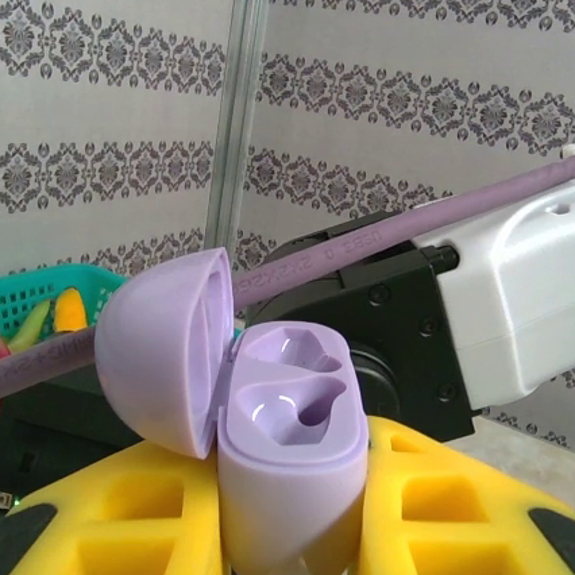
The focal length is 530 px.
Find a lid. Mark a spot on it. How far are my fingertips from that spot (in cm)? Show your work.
Where the fingertips would meet: pixel (291, 450), depth ~ 9.4 cm
Lid: pixel (165, 327), depth ~ 6.6 cm
Ahead = object depth - fingertip depth = 6.6 - 9.4 = -2.8 cm
Right of the fingertips ~ -1.6 cm
Down from the fingertips ~ -2.6 cm
Total distance = sqrt(ahead**2 + right**2 + down**2) = sqrt((-2.8)**2 + (-1.6)**2 + (-2.6)**2) = 4.1 cm
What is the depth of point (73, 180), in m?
0.591
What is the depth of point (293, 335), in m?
0.094
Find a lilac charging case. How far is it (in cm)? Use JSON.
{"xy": [278, 397], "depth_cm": 7.5}
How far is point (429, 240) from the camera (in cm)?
15.7
